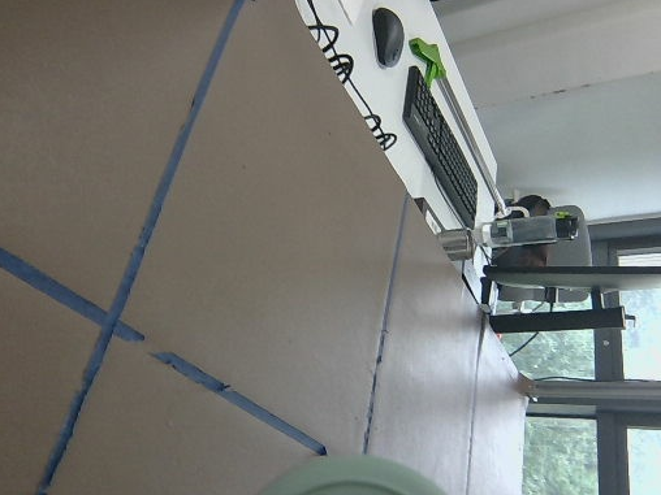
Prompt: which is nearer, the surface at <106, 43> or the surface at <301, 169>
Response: The surface at <106, 43>

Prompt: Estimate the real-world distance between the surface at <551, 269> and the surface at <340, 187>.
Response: 50.9 cm

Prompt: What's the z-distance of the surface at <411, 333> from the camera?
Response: 84.3 cm

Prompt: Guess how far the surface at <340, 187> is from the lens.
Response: 69.3 cm

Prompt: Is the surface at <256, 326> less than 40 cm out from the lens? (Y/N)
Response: N

